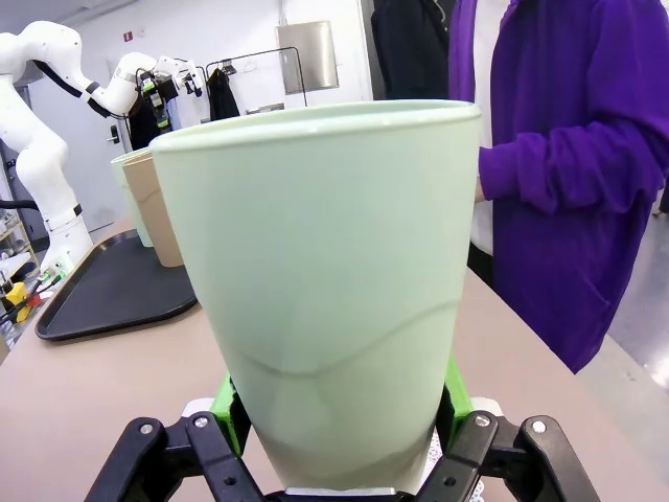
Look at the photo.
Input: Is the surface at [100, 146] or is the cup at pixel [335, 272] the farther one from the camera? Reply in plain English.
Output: Comparing how far the surface at [100, 146] and the cup at pixel [335, 272] are from the camera, the farther is the surface at [100, 146].
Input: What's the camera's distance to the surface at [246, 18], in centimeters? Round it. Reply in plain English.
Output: Relative to the camera, the surface at [246, 18] sits at a depth of 338 cm.
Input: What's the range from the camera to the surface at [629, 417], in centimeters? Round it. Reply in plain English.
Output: Seen from the camera, the surface at [629, 417] lies at a depth of 101 cm.
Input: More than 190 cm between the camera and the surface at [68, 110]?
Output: yes
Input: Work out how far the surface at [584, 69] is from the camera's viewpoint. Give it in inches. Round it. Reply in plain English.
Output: Measured from the camera, the surface at [584, 69] is 14 in away.
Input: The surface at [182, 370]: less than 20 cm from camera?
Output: no
